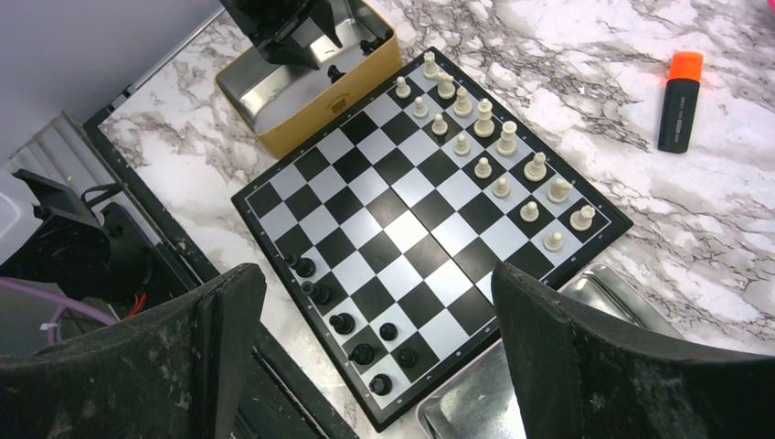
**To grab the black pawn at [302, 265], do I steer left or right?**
Left, as far as I can tell.

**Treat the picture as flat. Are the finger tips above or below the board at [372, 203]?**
The finger tips appear below the board at [372, 203] in the picture.

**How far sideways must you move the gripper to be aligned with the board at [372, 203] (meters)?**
Should be 0.011 m to the left.

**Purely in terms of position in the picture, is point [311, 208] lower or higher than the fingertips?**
Point [311, 208] is higher in the picture.

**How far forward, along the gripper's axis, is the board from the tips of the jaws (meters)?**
About 0.186 m along the axis.

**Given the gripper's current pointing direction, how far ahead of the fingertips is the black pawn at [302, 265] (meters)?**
0.130 m more.

